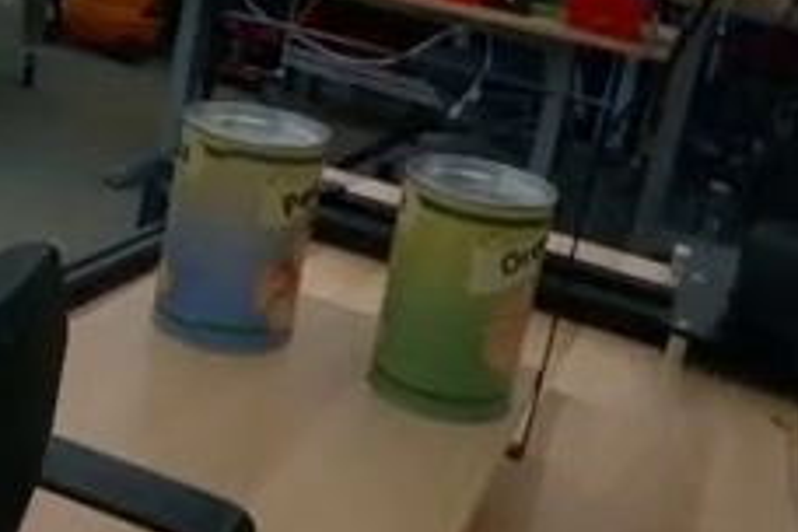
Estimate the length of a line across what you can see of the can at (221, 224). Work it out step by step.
Real span ≈ 6.1 cm
Opposite edges: (171, 216), (305, 239)
Span in the image = √((305 - 171)² + (239 - 216)²) = 136 px
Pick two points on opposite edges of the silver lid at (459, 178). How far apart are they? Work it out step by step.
Real span ≈ 6.4 cm
Opposite edges: (407, 165), (553, 201)
Span in the image = √((553 - 407)² + (201 - 165)²) = 150 px
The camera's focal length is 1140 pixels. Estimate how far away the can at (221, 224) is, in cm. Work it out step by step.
Distance from the camera = focal length · real span / span in the image = 1140 · 6.1 / 136 = 51.1 cm
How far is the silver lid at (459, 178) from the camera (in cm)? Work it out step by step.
Distance from the camera = focal length · real span / span in the image = 1140 · 6.4 / 150 = 48.6 cm
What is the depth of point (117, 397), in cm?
46.3
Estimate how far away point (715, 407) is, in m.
0.658
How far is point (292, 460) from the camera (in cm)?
43.7
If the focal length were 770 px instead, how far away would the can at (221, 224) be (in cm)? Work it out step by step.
Distance from the camera = focal length · real span / span in the image = 770 · 6.1 / 136 = 34.5 cm
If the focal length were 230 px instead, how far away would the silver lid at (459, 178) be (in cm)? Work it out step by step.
Distance from the camera = focal length · real span / span in the image = 230 · 6.4 / 150 = 9.8 cm
